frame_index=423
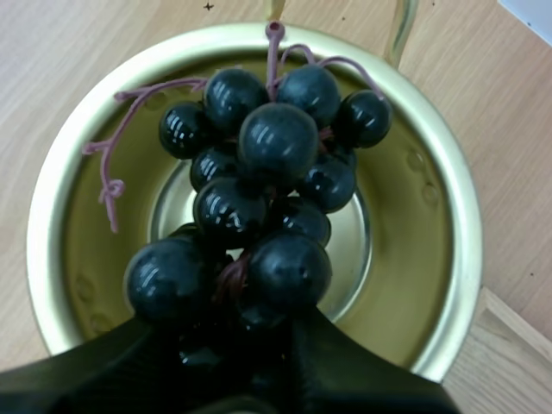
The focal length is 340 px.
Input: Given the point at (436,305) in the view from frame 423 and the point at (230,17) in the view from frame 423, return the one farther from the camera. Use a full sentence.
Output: Ranking the point at (436,305) in the view from frame 423 and the point at (230,17) in the view from frame 423 by depth, the farther comes out as the point at (230,17) in the view from frame 423.
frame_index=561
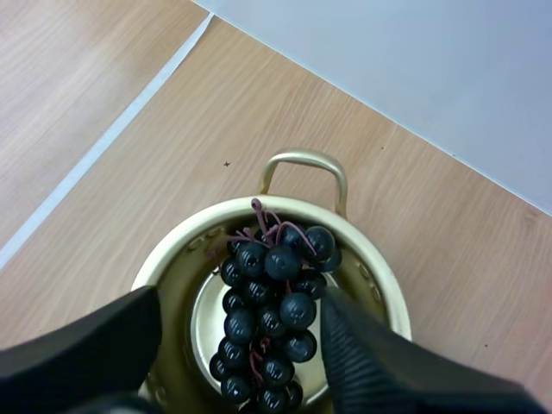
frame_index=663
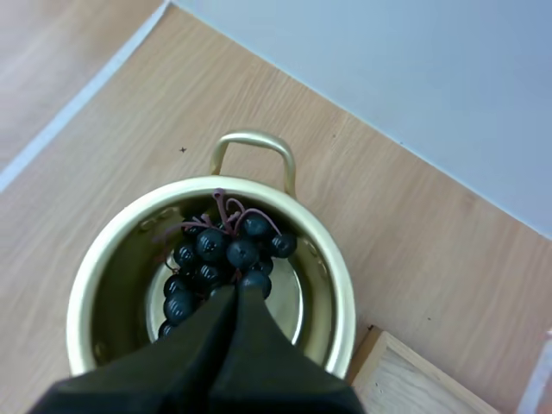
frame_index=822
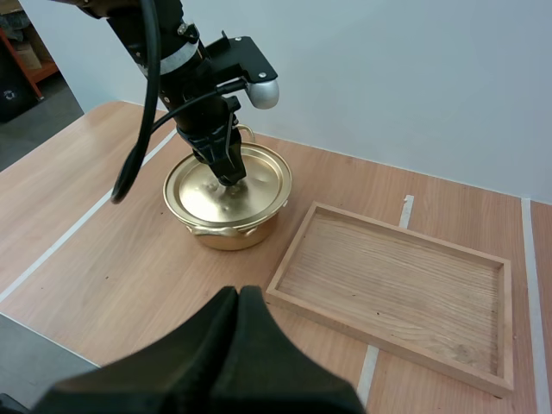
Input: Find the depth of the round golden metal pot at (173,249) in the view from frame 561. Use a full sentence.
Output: The picture puts the round golden metal pot at (173,249) in the view from frame 561 at a depth of 20.4 cm.
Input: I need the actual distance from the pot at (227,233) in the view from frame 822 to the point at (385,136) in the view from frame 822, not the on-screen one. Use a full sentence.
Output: Measured in 3D, the distance from the pot at (227,233) in the view from frame 822 to the point at (385,136) in the view from frame 822 is 31.0 cm.
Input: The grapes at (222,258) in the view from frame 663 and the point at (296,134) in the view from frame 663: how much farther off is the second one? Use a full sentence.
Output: The camera's distance to the point at (296,134) in the view from frame 663 is greater than its distance to the grapes at (222,258) in the view from frame 663 by 8.5 cm.
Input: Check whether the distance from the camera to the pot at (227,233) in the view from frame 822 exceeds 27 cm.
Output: yes
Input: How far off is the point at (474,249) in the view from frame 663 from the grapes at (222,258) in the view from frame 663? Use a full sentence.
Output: A string stretched from the grapes at (222,258) in the view from frame 663 to the point at (474,249) in the view from frame 663 would measure 21.3 cm.
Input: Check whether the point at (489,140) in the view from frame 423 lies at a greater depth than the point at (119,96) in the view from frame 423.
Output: yes
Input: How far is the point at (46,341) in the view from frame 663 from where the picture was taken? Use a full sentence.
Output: Along the camera's viewing axis, the point at (46,341) in the view from frame 663 is 25.0 cm out.
